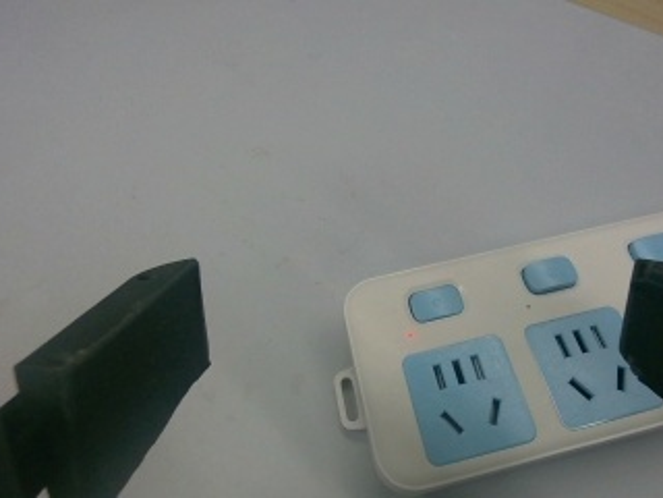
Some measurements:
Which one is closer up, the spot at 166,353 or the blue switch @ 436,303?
the spot at 166,353
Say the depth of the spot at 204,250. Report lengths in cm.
21.2 centimeters
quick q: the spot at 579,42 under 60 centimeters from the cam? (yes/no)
yes
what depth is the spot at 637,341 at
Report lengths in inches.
3.3 inches
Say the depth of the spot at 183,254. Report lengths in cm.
21.2 centimeters
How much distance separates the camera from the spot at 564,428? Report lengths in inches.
5.1 inches
